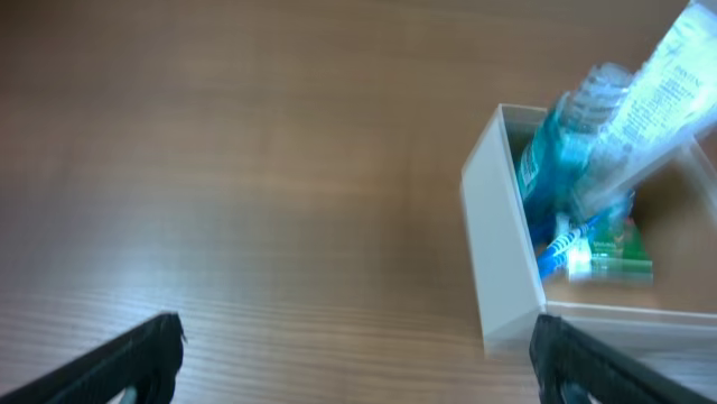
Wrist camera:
Operator: Give me the side offset to the blue mouthwash bottle, measured from the fingertips.
Robot: Around 15.5 cm right.
Operator: How far ahead, along the approach direction, is the blue mouthwash bottle from the gripper fingers?
Robot: The blue mouthwash bottle: 20.4 cm.
